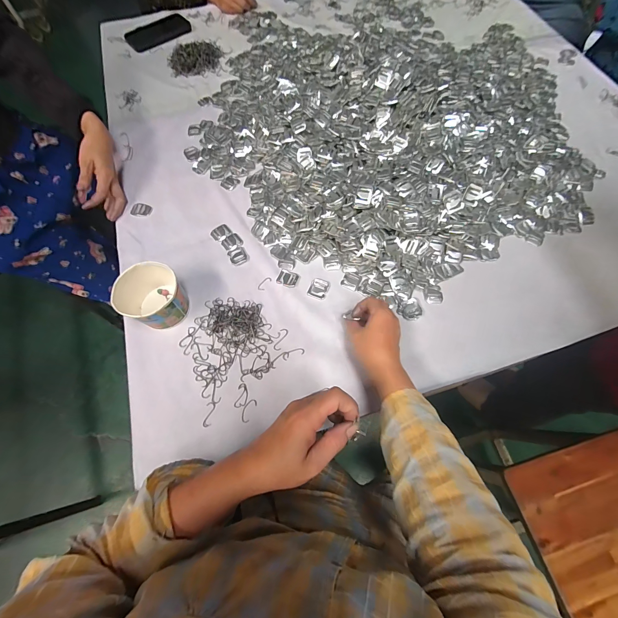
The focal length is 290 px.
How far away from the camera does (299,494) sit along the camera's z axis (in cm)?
41.7

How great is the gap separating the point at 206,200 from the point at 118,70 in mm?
498

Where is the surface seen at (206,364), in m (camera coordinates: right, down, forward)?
(-0.164, 0.089, 0.466)

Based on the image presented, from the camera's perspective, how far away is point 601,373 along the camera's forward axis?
0.548m

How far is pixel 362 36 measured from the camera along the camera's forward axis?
28.82 inches

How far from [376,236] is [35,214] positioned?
0.790 m

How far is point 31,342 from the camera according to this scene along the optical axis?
4.227 ft

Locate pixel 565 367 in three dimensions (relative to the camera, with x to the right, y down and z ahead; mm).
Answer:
(741, 171, 836)

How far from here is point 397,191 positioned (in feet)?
1.690

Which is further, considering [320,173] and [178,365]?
[320,173]

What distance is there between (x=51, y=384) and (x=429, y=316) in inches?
61.74

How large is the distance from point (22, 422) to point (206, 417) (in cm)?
134.0

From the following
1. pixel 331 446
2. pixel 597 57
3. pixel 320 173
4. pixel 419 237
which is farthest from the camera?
pixel 597 57

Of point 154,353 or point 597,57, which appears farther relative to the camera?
point 597,57

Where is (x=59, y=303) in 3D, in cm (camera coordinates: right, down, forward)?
(-108.2, -2.3, 127.6)

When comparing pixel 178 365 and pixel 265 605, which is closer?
pixel 265 605

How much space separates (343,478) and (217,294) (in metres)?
0.412

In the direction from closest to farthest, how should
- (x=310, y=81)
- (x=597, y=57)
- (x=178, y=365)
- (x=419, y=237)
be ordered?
(x=178, y=365) → (x=419, y=237) → (x=310, y=81) → (x=597, y=57)

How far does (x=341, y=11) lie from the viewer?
2.812ft

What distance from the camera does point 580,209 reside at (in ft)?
1.857

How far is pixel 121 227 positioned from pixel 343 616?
0.656 metres

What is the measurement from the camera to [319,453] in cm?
27.0

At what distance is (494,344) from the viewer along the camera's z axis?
0.465m
